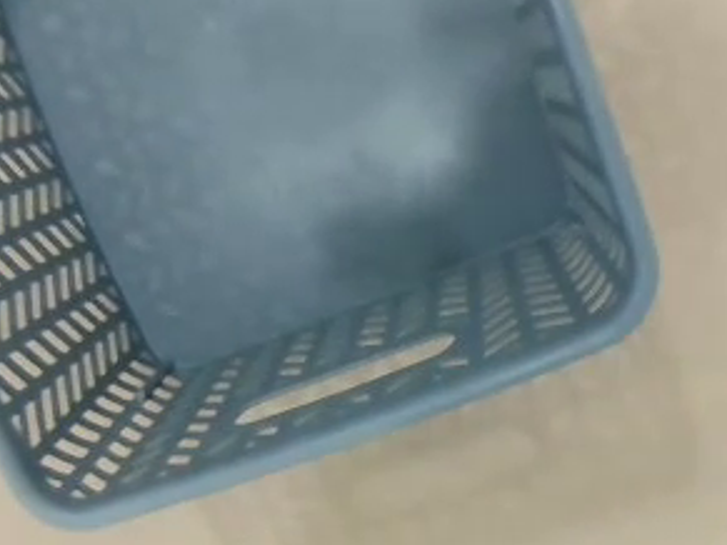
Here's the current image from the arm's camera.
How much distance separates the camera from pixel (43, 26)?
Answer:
About 37.7 cm.
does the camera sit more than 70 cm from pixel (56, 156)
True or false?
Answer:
false
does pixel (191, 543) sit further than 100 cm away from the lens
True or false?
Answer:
false
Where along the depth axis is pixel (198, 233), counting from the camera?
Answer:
It's roughly 38.8 cm from the lens.
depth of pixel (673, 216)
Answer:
Looks like 36.4 cm.
